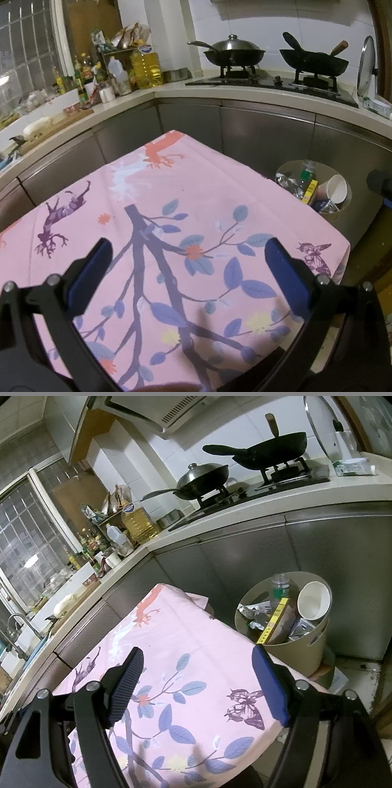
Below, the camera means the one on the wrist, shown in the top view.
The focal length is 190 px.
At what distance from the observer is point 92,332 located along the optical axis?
18.2 cm

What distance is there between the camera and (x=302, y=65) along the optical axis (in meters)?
0.481

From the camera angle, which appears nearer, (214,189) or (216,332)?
(216,332)

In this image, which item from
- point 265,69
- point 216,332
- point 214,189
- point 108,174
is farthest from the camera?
point 265,69

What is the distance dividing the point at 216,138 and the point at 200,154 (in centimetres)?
34.9

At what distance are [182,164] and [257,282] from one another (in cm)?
31.9

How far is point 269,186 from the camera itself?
350 millimetres

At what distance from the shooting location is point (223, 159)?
43.6 centimetres

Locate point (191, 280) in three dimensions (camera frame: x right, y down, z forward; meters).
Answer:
(-0.006, 0.120, 0.244)

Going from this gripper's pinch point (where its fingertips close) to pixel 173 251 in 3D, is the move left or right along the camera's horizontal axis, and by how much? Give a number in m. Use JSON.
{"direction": "left", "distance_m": 0.029}

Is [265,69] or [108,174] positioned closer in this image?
[108,174]

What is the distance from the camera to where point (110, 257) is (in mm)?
105

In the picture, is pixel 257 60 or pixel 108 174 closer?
pixel 108 174

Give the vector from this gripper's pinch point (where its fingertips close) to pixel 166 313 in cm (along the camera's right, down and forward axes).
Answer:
(-3.2, 12.7, 8.0)

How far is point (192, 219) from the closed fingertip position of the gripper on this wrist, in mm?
194

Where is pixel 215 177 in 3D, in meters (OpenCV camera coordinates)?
(0.042, -0.040, 0.398)

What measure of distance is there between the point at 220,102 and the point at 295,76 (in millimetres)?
386

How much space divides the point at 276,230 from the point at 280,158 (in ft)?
1.460

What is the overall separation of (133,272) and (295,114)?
0.627 meters

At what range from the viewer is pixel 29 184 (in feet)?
1.594

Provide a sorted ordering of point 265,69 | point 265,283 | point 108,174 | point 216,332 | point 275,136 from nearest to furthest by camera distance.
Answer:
1. point 216,332
2. point 265,283
3. point 108,174
4. point 275,136
5. point 265,69

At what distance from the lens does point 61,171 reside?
1.927ft

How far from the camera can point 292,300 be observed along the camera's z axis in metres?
0.073

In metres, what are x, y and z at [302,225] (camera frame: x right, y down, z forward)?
(0.185, 0.051, 0.283)

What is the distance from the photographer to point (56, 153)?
1.800 ft

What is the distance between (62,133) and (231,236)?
0.676 m

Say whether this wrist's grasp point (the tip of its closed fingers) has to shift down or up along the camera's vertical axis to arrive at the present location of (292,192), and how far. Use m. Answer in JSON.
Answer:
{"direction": "up", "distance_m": 0.038}
